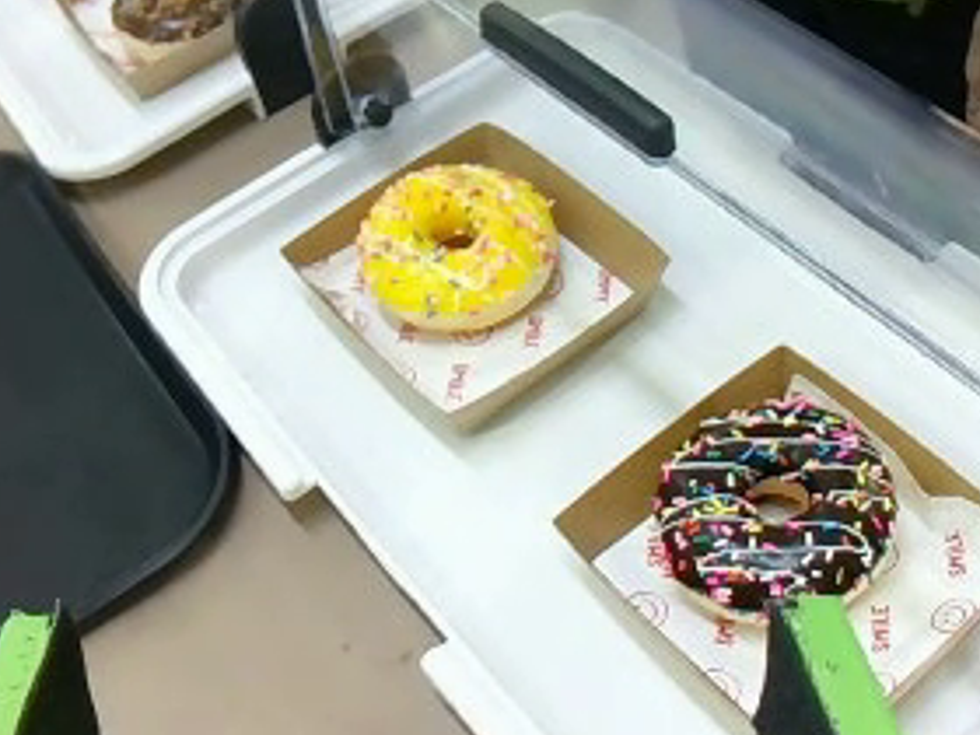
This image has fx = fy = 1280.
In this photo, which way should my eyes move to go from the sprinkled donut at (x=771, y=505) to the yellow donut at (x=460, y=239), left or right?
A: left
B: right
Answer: A
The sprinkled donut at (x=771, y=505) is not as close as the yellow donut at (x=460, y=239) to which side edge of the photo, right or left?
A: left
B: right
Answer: A
